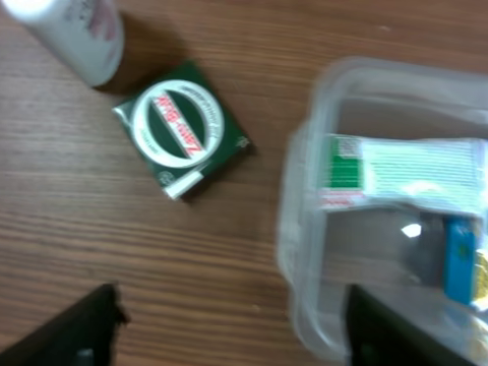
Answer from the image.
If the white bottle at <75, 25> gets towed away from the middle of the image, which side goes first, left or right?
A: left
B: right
A
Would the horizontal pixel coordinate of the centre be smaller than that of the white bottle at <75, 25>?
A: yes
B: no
B
